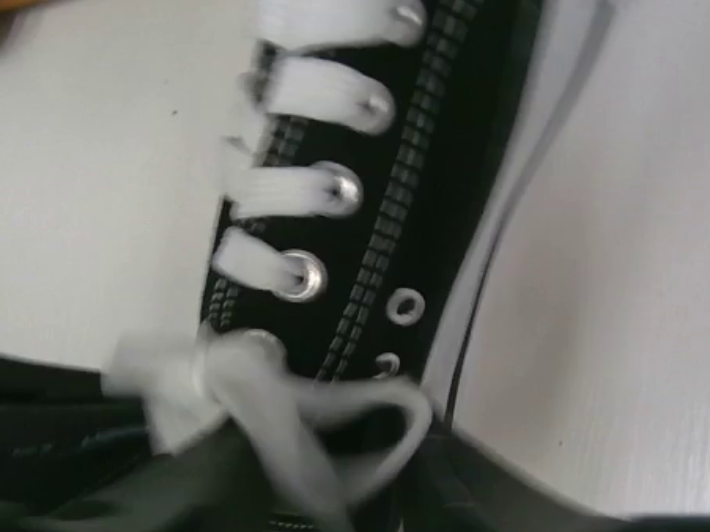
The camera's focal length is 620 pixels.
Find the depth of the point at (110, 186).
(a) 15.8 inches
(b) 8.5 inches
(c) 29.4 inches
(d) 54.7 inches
(a)
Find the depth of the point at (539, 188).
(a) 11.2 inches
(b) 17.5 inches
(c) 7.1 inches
(a)
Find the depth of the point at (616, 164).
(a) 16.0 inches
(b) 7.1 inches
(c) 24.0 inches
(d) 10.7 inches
(d)
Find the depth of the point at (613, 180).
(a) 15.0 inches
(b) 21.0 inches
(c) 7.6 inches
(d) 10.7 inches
(d)
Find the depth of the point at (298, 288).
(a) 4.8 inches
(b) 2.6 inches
(a)
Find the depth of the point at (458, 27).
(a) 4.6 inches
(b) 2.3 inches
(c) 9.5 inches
(a)
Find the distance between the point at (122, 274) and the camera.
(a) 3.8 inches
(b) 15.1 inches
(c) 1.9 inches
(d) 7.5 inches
(b)
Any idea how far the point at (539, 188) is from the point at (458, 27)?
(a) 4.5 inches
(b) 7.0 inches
(b)
